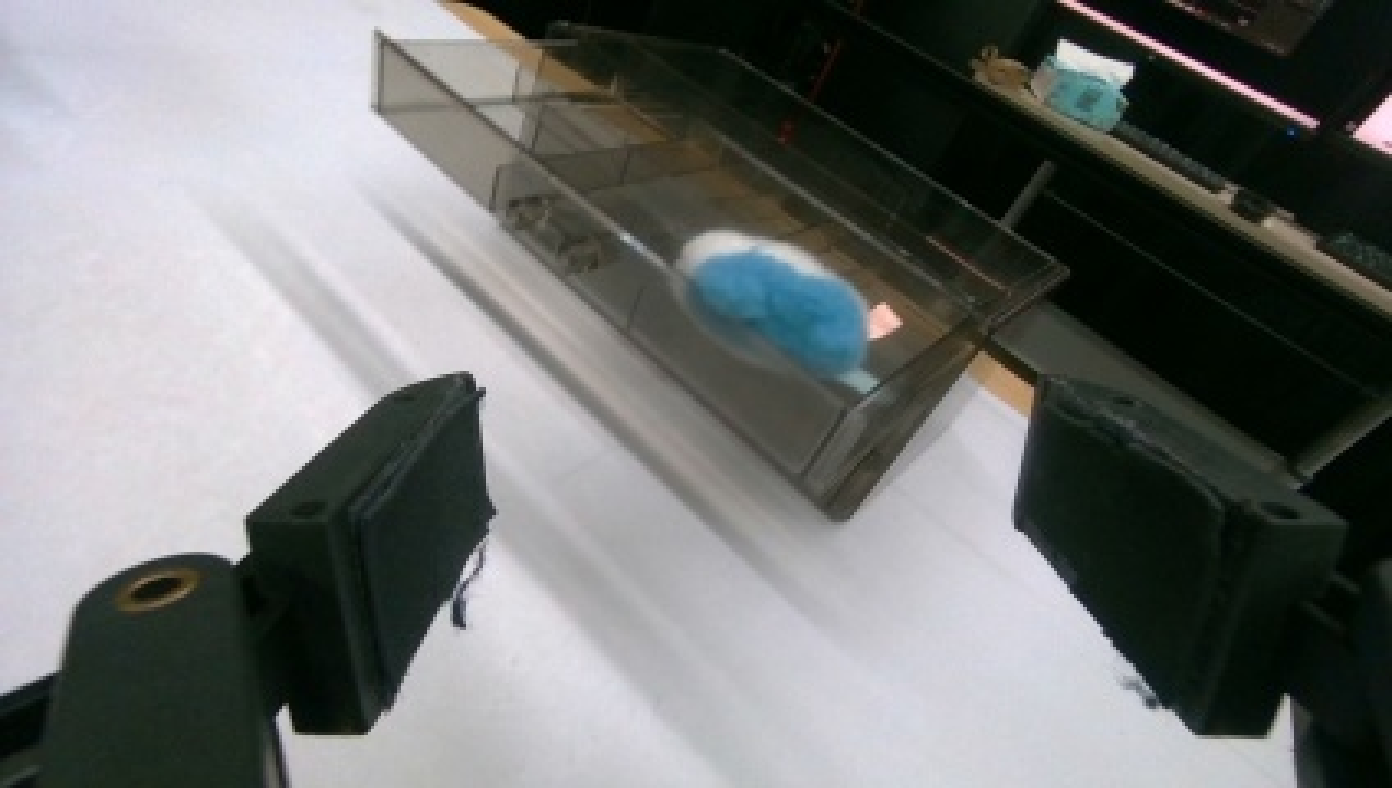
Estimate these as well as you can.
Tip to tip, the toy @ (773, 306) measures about 6 centimeters.
